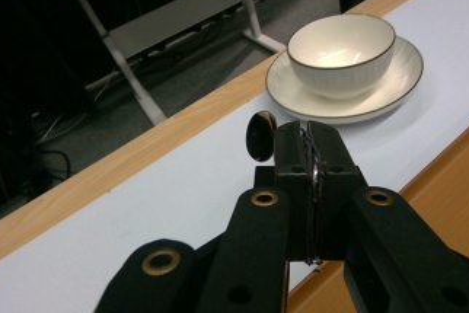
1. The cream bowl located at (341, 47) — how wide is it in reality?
0.105 m
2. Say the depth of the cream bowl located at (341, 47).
0.386 m
